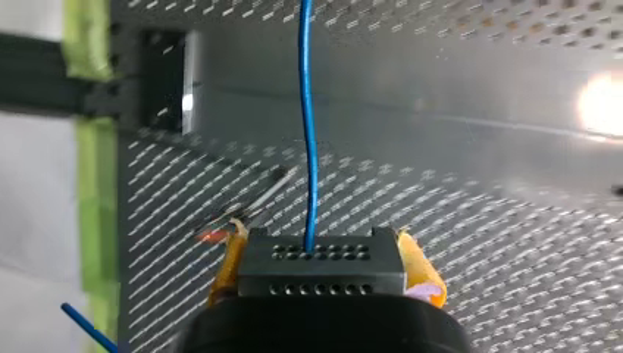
Where along the depth axis is pixel 371,153, counting from the camera, in cm? Digits only. -> 42.6
Give the depth of pixel 41,150 relative to the camera. Use cm. Digits only. -> 50.9
pixel 338,124 further than 100 cm from cam
Reply YES or NO. -> NO
Can you tell how far pixel 88,299 is from the camera, in cm? Digits only. -> 55.0
Tell me the distance from the viewpoint to pixel 202,278. Use cm. Digits only. -> 50.6
Camera-to-pixel 166,296 range, in cm? Digits only. -> 52.3
Tell me the distance between the camera and pixel 50,334. Use cm. Digits only. -> 58.7
